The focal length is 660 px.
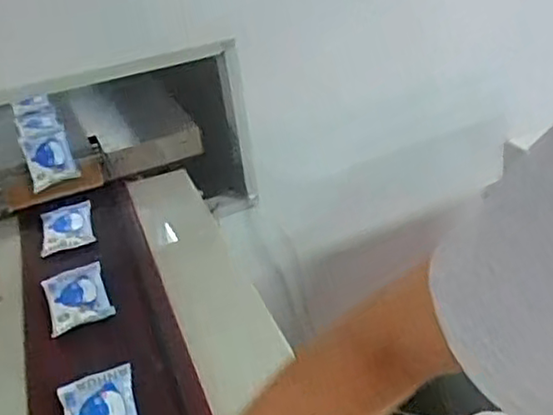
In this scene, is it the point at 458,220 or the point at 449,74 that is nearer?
the point at 449,74

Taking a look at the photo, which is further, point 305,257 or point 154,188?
point 305,257

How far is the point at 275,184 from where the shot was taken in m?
1.388

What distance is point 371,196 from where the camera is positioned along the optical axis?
157.4cm

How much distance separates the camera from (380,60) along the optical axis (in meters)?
1.373

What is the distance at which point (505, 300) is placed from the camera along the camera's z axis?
0.294m

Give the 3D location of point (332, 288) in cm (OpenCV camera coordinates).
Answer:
(13.9, 20.1, 164.8)

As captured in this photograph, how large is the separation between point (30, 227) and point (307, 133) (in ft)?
1.849

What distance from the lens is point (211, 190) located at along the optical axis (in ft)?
4.545

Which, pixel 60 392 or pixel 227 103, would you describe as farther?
pixel 227 103

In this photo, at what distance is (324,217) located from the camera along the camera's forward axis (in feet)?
5.020

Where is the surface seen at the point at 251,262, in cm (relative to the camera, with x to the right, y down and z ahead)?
(-5.7, 12.3, 149.6)

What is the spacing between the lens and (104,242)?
1.092m

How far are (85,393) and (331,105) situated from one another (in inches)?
30.93

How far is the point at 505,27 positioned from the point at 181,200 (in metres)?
0.864

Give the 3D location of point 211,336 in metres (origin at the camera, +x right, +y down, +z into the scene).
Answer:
(-0.151, 0.301, 1.551)

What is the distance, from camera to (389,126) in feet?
4.911

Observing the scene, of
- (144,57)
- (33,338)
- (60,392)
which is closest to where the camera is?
(60,392)

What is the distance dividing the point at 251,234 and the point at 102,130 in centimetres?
38.9

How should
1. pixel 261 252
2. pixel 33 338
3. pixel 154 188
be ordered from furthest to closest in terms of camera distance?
pixel 261 252 → pixel 154 188 → pixel 33 338

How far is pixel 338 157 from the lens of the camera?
1.454 m

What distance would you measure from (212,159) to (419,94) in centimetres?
50.9

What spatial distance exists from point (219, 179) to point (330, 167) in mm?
253
